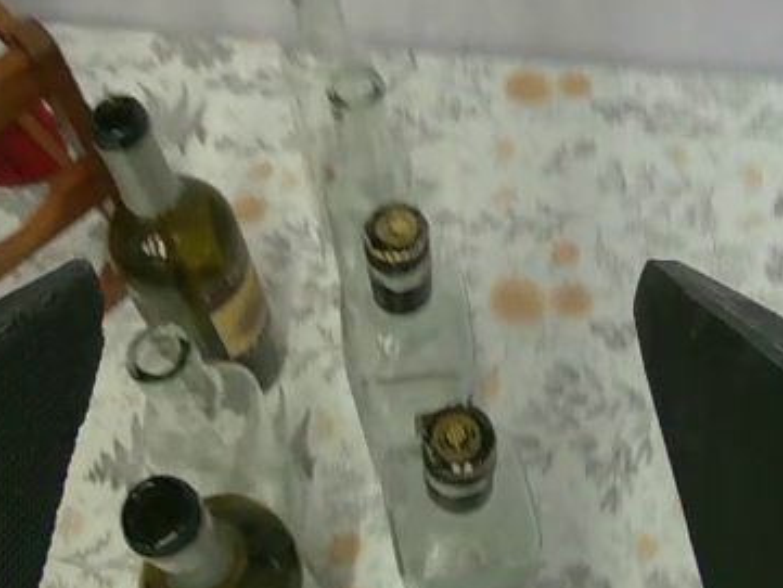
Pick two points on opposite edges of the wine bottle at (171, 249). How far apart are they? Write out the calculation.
Physical span: about 6.7 cm
Endpoints: (123, 270), (237, 222)
Span in the image = sqrt((237 - 123)^2 + (270 - 222)^2) = 124 px
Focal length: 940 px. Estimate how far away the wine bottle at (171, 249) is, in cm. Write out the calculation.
Distance = focal length * physical span / span in the image = 940 * 6.7 / 124 = 50.8 cm
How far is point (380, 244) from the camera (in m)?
0.40
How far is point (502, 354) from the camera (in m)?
0.67
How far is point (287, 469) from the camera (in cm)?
60.1
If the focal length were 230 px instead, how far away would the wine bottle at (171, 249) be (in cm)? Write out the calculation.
Distance = focal length * physical span / span in the image = 230 * 6.7 / 124 = 12.4 cm
